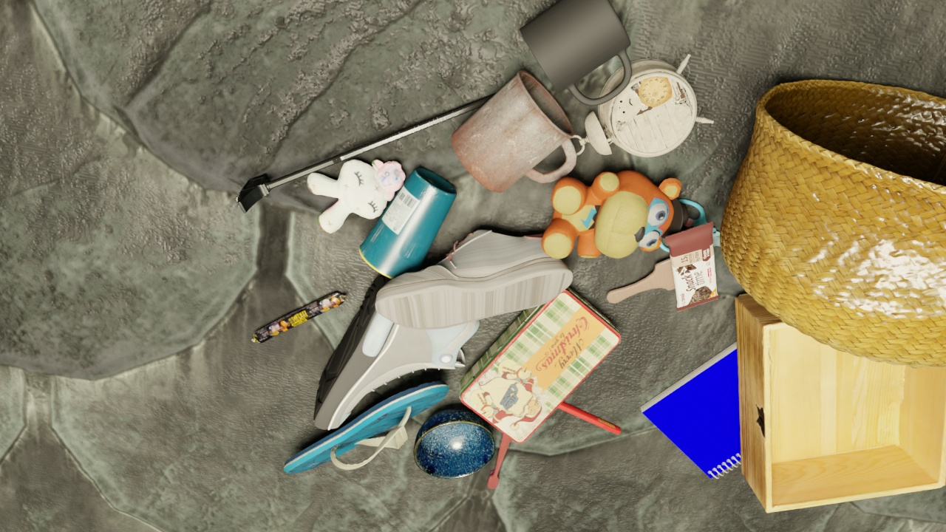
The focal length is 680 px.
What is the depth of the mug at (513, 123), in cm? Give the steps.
Edge pixels: (478, 182), (560, 105)
True size across the view ≈ 12.4 cm
Size in the image = √((560 − 478)² + (182 − 105)²) = 112 px
Distance = focal length × true size ÷ size in the image = 680 × 12.4 ÷ 112 = 75.3 cm
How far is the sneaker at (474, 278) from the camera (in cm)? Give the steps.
Edge pixels: (375, 308), (566, 265)
True size across the view ≈ 23.4 cm
Size in the image = √((566 − 375)² + (308 − 265)²) = 196 px
Distance = focal length × true size ÷ size in the image = 680 × 23.4 ÷ 196 = 81.2 cm
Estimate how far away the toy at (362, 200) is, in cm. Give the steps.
Edge pixels: (312, 193), (399, 163)
True size across the view ≈ 11.0 cm
Size in the image = √((399 − 312)² + (193 − 163)²) = 92 px
Distance = focal length × true size ÷ size in the image = 680 × 11.0 ÷ 92 = 81.3 cm
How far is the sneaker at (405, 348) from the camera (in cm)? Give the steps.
Edge pixels: (387, 280), (319, 429)
True size across the view ≈ 21.7 cm
Size in the image = √((387 − 319)² + (429 − 280)²) = 164 px
Distance = focal length × true size ÷ size in the image = 680 × 21.7 ÷ 164 = 90.0 cm
